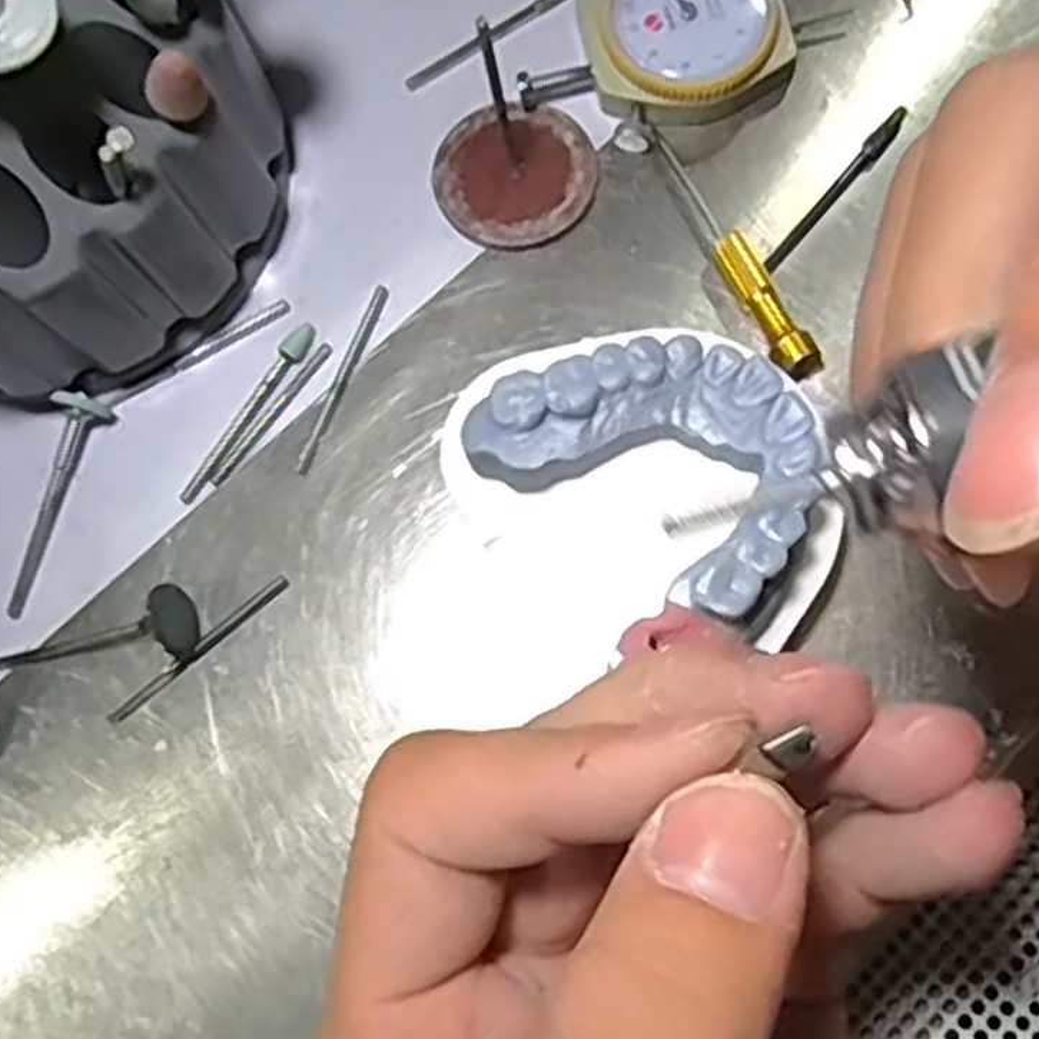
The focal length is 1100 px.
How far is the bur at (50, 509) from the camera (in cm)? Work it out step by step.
Edges: (79, 392), (19, 619)
True span ≈ 4.8 cm
Apparent span = sqrt((79 - 19)^2 + (619 - 392)^2) = 235 px
Distance = focal length * true span / apparent span = 1100 * 4.8 / 235 = 22.5 cm
